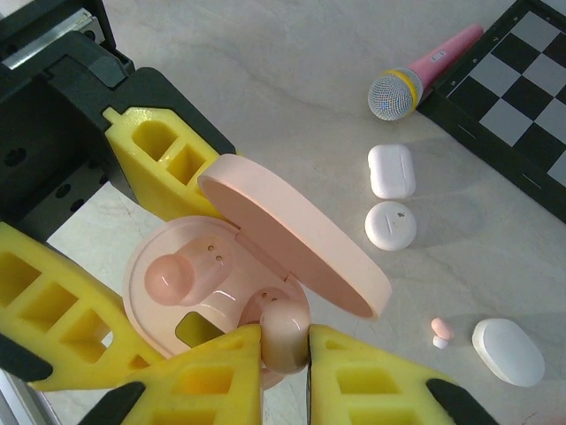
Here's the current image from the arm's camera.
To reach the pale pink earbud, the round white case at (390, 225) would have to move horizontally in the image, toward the left.
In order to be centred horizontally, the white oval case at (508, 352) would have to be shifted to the left.
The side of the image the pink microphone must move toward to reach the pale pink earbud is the left.
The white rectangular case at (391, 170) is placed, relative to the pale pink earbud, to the right in this shot.
